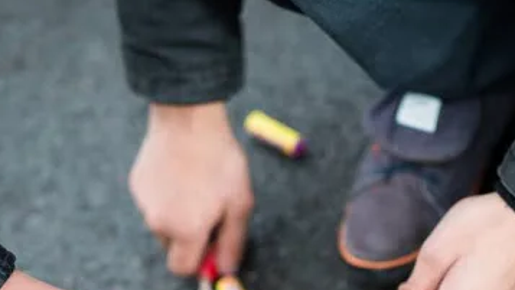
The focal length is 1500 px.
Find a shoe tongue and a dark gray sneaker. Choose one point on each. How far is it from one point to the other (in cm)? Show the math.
Shoe tongue: pixel (423, 126), depth ≈ 117.5 cm
Dark gray sneaker: pixel (417, 173), depth ≈ 118.5 cm
Difference in the image plane ≈ 3.7 cm
Depth difference = 118.5 − 117.5 = 1.0 cm
Distance = √(difference in the image plane² + depth difference²) = √(3.7² + 1.0²) = 3.8 cm
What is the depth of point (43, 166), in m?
1.331
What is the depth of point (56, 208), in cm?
129.5
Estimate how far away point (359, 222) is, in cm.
117.2
